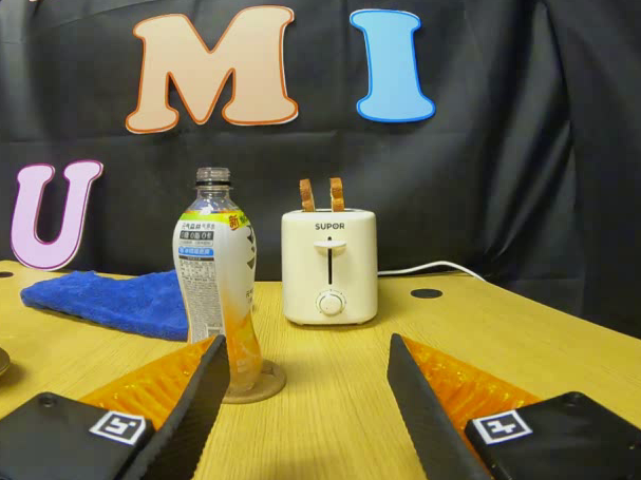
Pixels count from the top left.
Report the depth value at the point at (448, 300). Round it.
Answer: 53 cm
What depth does the camera see the point at (178, 164) at? Round it.
Answer: 65 cm
Tell me the distance from the viewpoint to the point at (57, 361). Round it.
Answer: 26 cm
100 cm — is the point at (184, 16) closer than that to the camera?
Answer: yes
What's the distance from my viewpoint to the point at (317, 149)? Round it.
Answer: 64 cm
